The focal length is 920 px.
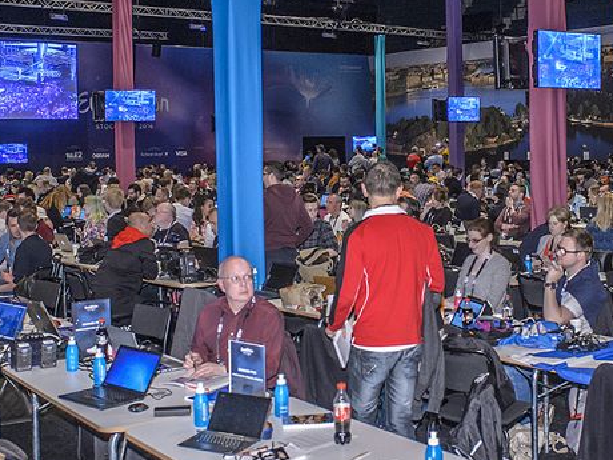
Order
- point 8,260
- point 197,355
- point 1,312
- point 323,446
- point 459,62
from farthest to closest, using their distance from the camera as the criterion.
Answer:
point 459,62 → point 8,260 → point 1,312 → point 197,355 → point 323,446

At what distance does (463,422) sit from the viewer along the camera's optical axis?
435cm

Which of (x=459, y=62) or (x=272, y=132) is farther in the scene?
(x=272, y=132)

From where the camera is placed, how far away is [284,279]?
8149mm

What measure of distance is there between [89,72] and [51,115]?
1780mm

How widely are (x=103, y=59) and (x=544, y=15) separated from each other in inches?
735

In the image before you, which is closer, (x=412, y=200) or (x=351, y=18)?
(x=412, y=200)

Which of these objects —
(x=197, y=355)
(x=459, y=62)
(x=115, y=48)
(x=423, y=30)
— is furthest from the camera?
(x=423, y=30)

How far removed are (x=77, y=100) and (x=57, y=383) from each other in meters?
22.2

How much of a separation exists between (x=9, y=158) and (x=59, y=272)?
16.0 meters

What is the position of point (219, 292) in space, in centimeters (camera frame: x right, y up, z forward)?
(-77, -55, 816)

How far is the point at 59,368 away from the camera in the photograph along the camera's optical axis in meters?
5.44

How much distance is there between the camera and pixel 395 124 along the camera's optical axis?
3103 centimetres

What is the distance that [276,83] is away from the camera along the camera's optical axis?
29089 millimetres

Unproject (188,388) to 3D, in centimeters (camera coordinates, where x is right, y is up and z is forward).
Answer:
(-61, -82, 481)

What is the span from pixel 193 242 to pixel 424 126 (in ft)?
65.8

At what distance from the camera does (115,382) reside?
15.9ft

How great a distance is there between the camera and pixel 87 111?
26.5 metres

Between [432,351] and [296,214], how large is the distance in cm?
454

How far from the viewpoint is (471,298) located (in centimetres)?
640

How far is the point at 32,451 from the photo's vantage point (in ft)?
19.7

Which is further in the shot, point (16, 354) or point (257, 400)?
point (16, 354)

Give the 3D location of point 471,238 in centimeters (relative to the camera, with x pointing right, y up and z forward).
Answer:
(121, -6, 672)
